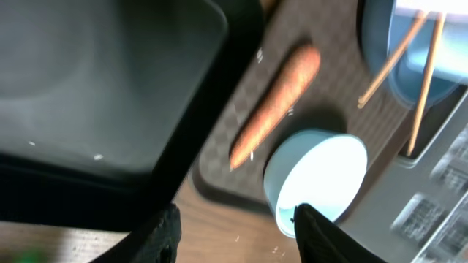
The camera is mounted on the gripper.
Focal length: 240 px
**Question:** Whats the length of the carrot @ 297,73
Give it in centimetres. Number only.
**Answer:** 12.9

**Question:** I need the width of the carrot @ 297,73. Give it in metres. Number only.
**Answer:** 0.024

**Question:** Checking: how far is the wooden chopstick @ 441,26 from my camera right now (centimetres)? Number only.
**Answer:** 23.6

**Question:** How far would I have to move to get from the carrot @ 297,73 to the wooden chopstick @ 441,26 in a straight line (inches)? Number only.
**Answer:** 6.6

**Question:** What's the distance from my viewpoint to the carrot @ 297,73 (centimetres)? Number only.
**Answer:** 20.1

